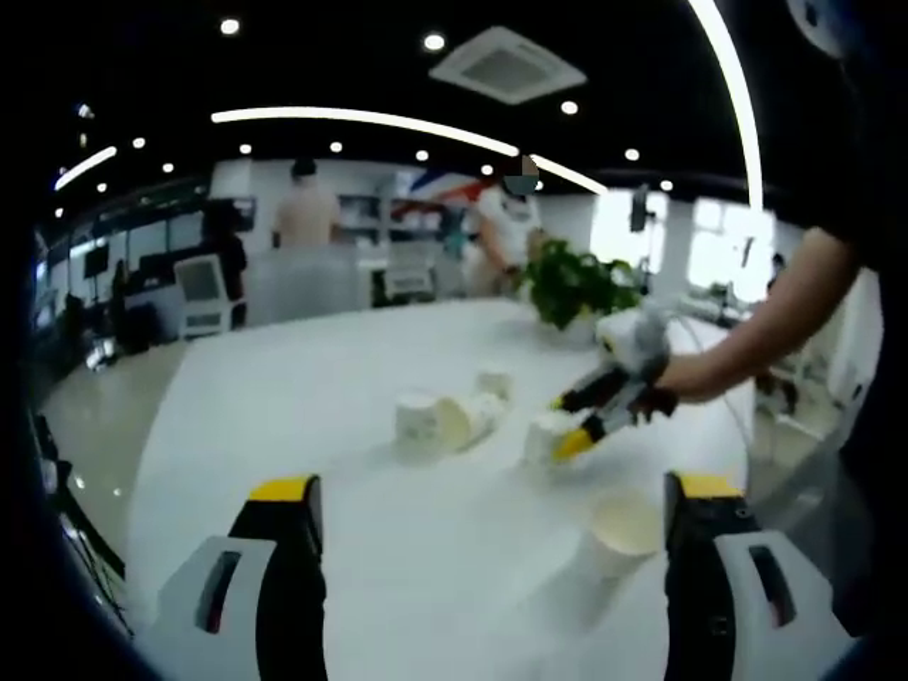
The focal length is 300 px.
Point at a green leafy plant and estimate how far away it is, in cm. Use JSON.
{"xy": [572, 284], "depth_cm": 73.3}
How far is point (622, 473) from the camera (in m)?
0.37
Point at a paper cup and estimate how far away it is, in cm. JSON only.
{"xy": [471, 417], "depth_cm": 38.4}
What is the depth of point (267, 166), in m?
3.15
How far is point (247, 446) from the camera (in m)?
0.32
